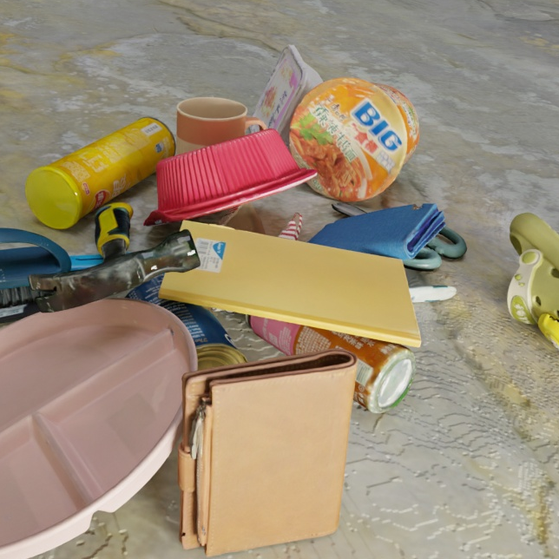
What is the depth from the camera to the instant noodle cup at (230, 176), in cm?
85.0
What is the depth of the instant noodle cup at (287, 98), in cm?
111.2
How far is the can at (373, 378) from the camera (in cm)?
66.1
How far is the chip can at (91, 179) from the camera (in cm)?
93.4
